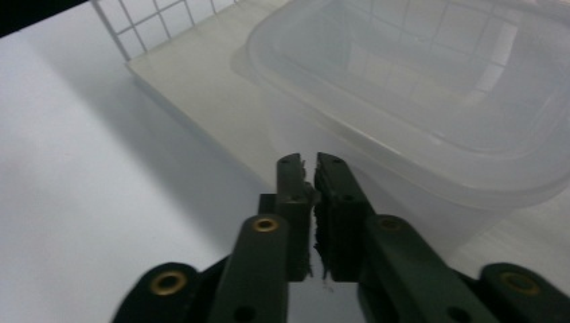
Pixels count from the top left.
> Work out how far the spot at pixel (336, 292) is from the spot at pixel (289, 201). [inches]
3 in
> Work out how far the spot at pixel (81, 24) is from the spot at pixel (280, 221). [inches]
13 in
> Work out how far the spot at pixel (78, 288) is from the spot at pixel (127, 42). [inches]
8 in
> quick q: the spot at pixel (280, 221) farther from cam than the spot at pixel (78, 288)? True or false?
False
